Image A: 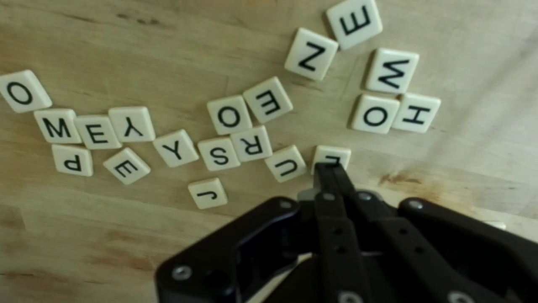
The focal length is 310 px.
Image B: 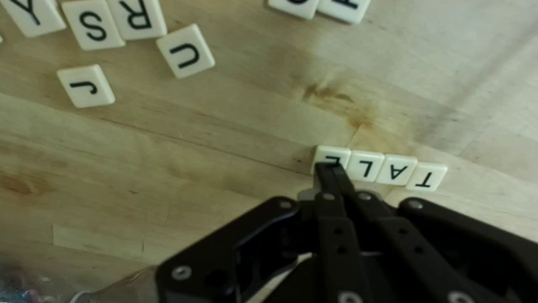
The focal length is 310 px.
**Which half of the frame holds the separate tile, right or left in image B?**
Left.

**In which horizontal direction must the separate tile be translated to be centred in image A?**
Left.

